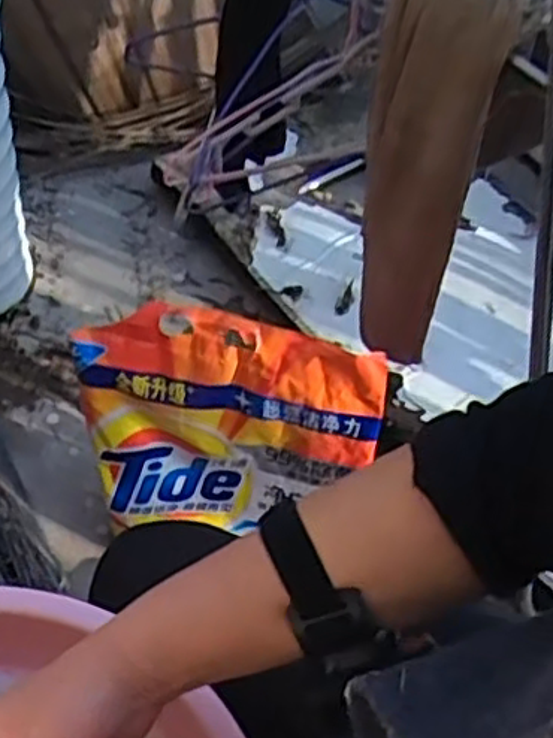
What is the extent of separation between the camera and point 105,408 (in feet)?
3.177

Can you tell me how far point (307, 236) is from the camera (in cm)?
146.2

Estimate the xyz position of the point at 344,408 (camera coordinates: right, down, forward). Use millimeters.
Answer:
(67, 43, 884)

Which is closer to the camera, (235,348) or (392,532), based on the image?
(392,532)

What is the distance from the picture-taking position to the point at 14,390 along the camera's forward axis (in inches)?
51.80

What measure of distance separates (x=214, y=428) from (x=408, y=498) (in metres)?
0.586

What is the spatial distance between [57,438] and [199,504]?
311mm

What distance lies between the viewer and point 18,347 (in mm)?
1363

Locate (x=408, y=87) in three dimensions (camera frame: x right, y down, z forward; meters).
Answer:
(0.116, -0.243, 0.849)

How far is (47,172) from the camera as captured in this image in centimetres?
158.6

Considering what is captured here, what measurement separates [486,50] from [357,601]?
57.5 cm

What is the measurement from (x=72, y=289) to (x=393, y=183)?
69.1cm

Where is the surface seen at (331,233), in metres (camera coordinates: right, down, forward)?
(0.084, -0.204, 1.462)

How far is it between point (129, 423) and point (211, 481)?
0.406 feet

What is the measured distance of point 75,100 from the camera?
1566 millimetres

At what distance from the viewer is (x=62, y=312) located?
139.9 cm

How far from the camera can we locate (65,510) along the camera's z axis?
119.9 centimetres

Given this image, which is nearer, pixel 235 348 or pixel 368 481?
pixel 368 481

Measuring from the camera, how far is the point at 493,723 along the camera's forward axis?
32.2 centimetres

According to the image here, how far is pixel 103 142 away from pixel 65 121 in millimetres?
72
